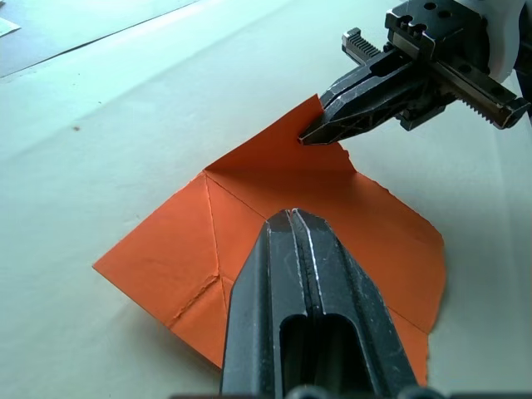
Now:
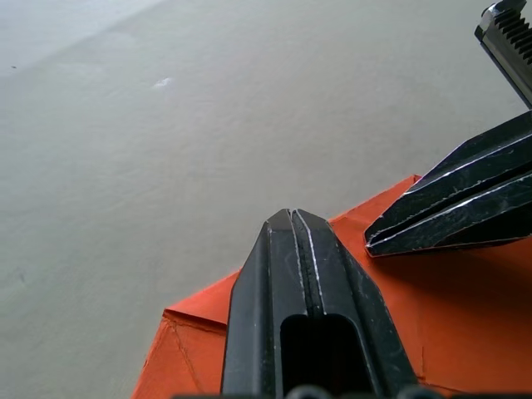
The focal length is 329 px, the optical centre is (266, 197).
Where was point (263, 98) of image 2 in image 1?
[253, 130]
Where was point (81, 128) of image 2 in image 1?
[147, 142]
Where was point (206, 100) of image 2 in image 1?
[219, 129]
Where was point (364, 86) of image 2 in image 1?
hidden
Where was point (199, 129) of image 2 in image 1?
[217, 146]
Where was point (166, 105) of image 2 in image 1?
[196, 131]
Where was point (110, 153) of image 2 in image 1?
[168, 157]
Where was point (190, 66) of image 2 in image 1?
[206, 108]
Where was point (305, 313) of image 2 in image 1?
on the gripper
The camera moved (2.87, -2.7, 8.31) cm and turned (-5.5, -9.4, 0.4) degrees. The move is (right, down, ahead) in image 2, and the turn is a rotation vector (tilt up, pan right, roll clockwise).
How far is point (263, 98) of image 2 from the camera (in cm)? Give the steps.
In image 1: (253, 130)
Lens distortion: small
Without the rotation = (253, 130) rotated by (5.5, 9.4, -0.4) degrees = (307, 96)
Disparity in x = 307 - 263 = 44 px
Pixels from centre = 307 - 266 = 41 px
Depth = (focal length * move right - pixels from centre * move ahead) / disparity = (329 * 2.87 - 41 * 8.31) / 44 = (944.23 - 340.71) / 44 = 603.52 / 44 = 13.7 cm
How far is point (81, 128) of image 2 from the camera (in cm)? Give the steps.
In image 1: (147, 142)
Lens distortion: small
Without the rotation = (147, 142) rotated by (5.5, 9.4, -0.4) degrees = (203, 113)
Disparity in x = 203 - 81 = 122 px
Pixels from centre = 203 - 266 = -63 px
Depth = (focal length * move right - pixels from centre * move ahead) / disparity = (329 * 2.87 - (-63) * 8.31) / 122 = (944.23 - (-523.53)) / 122 = 1467.76 / 122 = 12.0 cm
